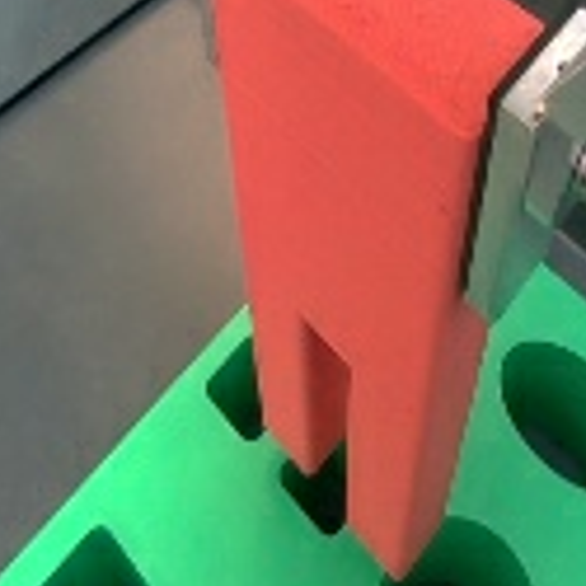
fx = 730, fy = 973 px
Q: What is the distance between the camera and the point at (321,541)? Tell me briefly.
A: Somewhere near 24.5 centimetres.
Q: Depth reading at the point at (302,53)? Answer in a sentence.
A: The camera is 12.5 centimetres from the point at (302,53).
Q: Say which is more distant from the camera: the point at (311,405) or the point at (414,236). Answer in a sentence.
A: The point at (311,405) lies farther out.
